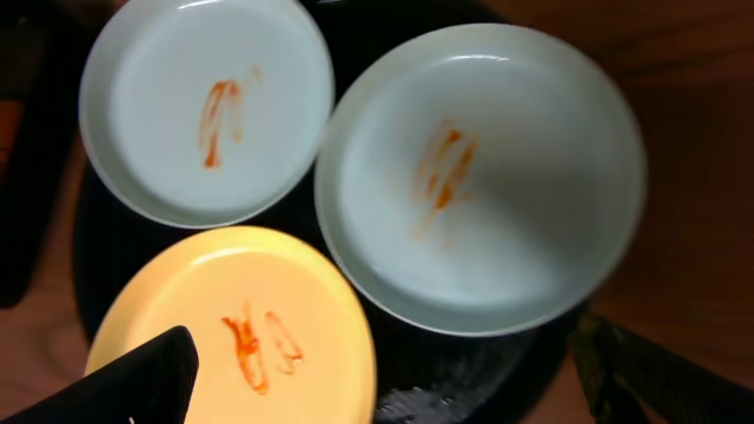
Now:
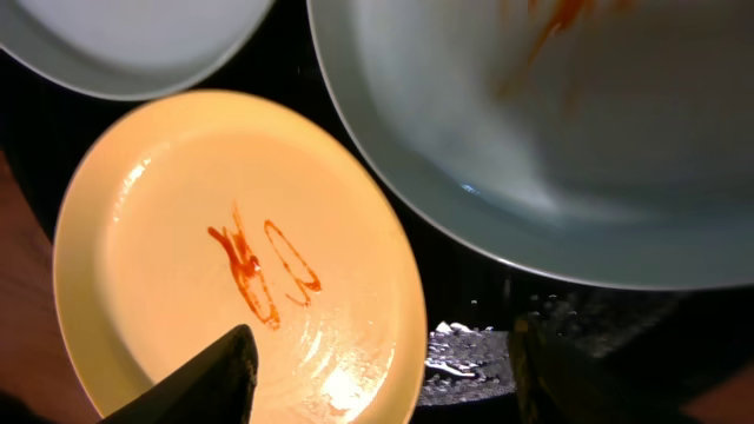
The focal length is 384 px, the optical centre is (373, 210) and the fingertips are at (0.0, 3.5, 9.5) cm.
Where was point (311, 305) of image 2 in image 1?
[293, 373]
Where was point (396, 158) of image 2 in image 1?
[360, 270]
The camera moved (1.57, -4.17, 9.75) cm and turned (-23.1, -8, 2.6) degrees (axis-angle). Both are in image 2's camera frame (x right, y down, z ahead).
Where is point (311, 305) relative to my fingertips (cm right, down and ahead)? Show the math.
Match in image 1: (293, 373)
Lens distortion: small
Corrected for the turn = (293, 373) rotated by (23.1, 8, -2.6) degrees = (356, 210)
Parallax in y = 210 - 305 = -95 px
Pixels from centre = 210 - 210 = 0 px
Depth = (focal length * move down - pixels from centre * move ahead) / parallax = (384 * (-4.17) - 0 * 9.75) / (-95) = (-1601.28 - 0) / (-95) = -1601.28 / (-95) = 16.9 cm
Right of the camera = (x - centre x) * depth / focal length = (311 - 373) * 16.9 / 384 = -2.7 cm
Down from the camera = (y - centre y) * depth / focal length = (305 - 210) * 16.9 / 384 = 4.2 cm
From the fingertips = (right, down, depth) - fingertips = (-2.7, 4.2, 16.9) - (0.0, 3.5, 9.5) = (-2.7, 0.7, 7.4) cm
Between the fingers? no
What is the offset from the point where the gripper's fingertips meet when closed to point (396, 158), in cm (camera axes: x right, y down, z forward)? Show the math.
Match in image 1: (360, 270)
Lens distortion: small
Corrected for the turn = (360, 270) rotated by (23.1, 8, -2.6) degrees = (414, 112)
Parallax in y = 112 - 158 = -46 px
Pixels from centre = 112 - 210 = -98 px
Depth = (focal length * move down - pixels from centre * move ahead) / parallax = (384 * (-4.17) - (-98) * 9.75) / (-46) = (-1601.28 - (-955.5)) / (-46) = -645.78 / (-46) = 14.0 cm
Right of the camera = (x - centre x) * depth / focal length = (396 - 373) * 14.0 / 384 = 0.8 cm
Down from the camera = (y - centre y) * depth / focal length = (158 - 210) * 14.0 / 384 = -1.9 cm
From the fingertips = (right, down, depth) - fingertips = (0.8, -1.9, 14.0) - (0.0, 3.5, 9.5) = (0.8, -5.4, 4.5) cm
Between the fingers? no
